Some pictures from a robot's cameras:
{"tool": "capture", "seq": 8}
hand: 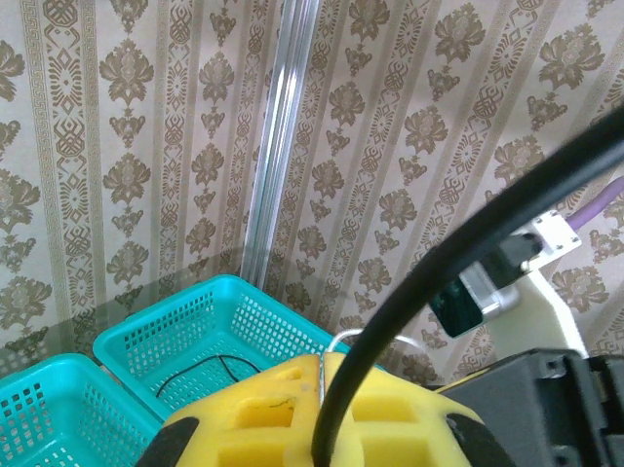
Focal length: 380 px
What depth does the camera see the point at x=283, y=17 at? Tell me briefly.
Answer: 612mm from the camera.
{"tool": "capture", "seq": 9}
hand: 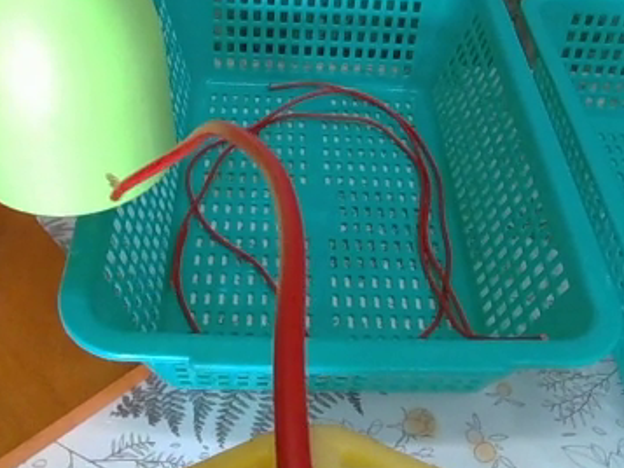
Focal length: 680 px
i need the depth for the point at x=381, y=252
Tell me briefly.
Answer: Roughly 468mm from the viewpoint.
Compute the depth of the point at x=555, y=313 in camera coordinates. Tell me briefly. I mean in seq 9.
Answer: Estimated at 356mm.
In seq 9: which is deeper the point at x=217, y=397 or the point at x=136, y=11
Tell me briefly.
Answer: Looks like the point at x=217, y=397.
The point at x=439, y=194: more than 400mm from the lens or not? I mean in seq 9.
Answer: Yes.
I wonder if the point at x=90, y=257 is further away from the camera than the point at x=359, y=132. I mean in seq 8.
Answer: No.
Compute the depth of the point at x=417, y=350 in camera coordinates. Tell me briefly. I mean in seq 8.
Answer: Somewhere near 692mm.
